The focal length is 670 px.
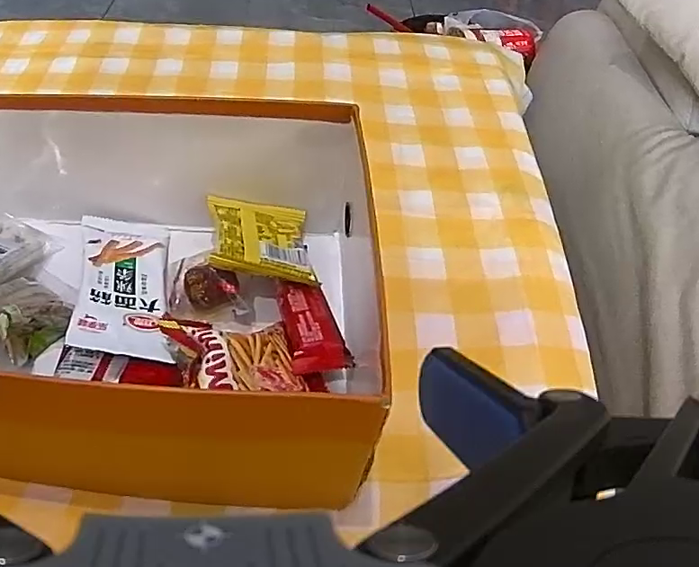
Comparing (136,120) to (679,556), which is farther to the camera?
(136,120)

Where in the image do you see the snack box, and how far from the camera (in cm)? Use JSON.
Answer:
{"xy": [126, 430], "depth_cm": 28.2}

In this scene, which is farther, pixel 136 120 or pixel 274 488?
pixel 136 120

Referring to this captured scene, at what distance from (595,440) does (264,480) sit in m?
0.256

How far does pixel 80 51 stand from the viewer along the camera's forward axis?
0.630 meters

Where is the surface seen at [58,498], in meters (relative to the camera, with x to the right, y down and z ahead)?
(-0.152, 0.122, 0.332)

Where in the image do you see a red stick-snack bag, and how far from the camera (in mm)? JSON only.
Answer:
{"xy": [243, 363], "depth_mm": 356}

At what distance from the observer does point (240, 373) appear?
35.2cm

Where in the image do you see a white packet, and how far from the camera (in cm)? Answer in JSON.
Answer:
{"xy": [121, 282], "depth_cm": 40.3}

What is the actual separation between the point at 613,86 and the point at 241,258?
0.581 meters

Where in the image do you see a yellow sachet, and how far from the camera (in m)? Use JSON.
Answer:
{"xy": [256, 237], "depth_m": 0.420}

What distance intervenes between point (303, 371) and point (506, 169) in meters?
0.289

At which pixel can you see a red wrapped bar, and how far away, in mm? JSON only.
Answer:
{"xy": [310, 327], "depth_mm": 388}

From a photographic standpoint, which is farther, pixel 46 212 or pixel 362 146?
pixel 46 212

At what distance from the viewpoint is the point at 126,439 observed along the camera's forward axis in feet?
0.949

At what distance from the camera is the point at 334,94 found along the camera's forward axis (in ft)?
2.025

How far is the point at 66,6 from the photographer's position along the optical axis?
1.535 m

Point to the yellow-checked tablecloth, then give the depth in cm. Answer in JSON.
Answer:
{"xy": [450, 161], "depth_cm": 56.9}

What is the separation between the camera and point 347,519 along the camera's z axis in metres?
0.351

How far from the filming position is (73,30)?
0.660 metres

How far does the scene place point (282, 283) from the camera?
421 mm

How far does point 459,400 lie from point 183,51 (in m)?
0.613

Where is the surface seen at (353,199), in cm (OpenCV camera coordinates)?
(0.3, -5.1, 41.3)
